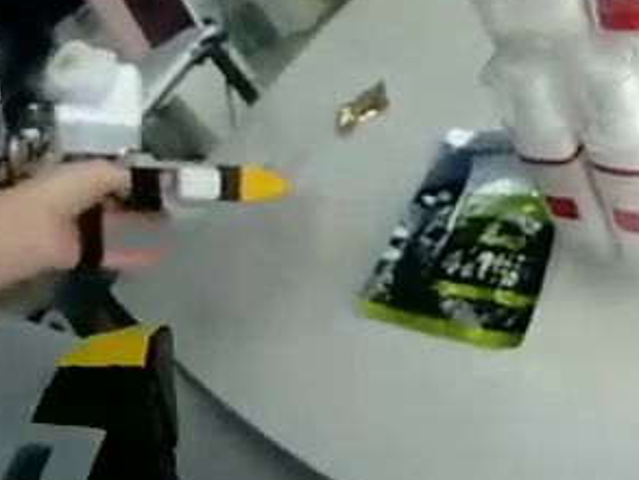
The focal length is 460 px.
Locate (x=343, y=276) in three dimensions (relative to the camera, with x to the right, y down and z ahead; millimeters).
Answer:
(16, 26, 331)

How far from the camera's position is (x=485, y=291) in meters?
0.241

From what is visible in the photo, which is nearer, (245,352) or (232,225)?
(245,352)

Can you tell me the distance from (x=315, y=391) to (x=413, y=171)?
0.605 feet

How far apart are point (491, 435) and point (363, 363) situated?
9.4 cm

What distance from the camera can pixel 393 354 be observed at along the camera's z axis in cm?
26.0

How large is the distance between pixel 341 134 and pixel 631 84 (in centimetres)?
37.5

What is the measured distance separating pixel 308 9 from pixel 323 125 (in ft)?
11.147

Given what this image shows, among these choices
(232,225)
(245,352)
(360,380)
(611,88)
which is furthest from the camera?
(232,225)

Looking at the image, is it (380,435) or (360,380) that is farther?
(360,380)

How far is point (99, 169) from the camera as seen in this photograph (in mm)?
286

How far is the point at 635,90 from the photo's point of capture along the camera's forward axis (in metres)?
0.112

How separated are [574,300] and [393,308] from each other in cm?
11.0

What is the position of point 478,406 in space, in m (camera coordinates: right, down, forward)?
(0.071, 0.084, 0.206)

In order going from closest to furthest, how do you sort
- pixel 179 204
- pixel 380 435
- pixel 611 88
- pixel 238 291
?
pixel 611 88, pixel 380 435, pixel 179 204, pixel 238 291

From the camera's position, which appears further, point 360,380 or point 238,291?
point 238,291

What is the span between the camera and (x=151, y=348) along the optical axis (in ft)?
0.340

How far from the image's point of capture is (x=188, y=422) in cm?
34.0

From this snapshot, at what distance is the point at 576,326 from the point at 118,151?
29.6 cm

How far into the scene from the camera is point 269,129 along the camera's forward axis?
2.018 ft

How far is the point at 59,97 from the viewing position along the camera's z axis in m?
0.269

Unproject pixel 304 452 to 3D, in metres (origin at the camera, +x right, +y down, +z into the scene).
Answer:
(-0.015, 0.127, 0.256)

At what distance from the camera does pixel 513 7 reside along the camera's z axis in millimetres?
148
